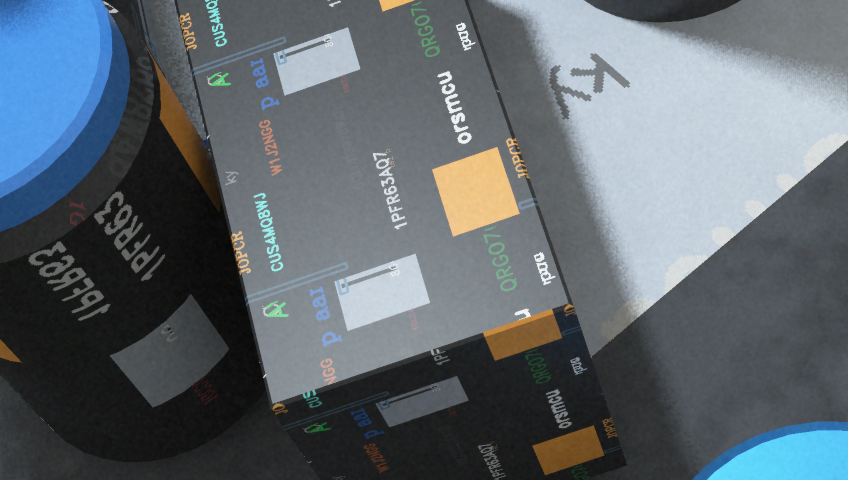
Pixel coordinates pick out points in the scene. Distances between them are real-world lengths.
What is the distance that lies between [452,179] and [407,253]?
2.1 centimetres

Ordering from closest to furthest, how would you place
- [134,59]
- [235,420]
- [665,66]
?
[134,59] < [235,420] < [665,66]

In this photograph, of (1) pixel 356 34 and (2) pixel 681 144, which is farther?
(2) pixel 681 144

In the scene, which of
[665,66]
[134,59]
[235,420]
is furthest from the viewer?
[665,66]

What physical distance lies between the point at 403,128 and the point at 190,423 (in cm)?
10.9

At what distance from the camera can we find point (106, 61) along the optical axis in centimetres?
41.3

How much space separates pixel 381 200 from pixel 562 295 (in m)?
0.050

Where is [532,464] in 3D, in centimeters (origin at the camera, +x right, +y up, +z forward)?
(2.7, -5.6, 47.0)

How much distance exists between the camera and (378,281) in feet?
1.386

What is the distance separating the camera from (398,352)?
413 millimetres

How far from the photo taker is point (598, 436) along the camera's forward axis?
46.7 cm

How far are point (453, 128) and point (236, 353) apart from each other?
0.313 ft

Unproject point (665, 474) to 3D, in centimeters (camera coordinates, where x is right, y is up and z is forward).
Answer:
(6.1, -6.0, 48.3)

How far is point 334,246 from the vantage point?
42.9 centimetres

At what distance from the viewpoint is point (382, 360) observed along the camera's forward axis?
1.353 ft

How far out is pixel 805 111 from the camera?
20.68 inches

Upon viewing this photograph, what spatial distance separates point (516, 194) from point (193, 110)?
0.175m

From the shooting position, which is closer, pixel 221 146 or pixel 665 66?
pixel 221 146

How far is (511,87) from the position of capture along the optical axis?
0.551 metres

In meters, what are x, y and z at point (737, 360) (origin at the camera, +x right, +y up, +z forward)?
(0.081, -0.031, 0.494)

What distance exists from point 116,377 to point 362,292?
0.081m

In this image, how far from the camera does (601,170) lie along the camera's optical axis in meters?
0.531
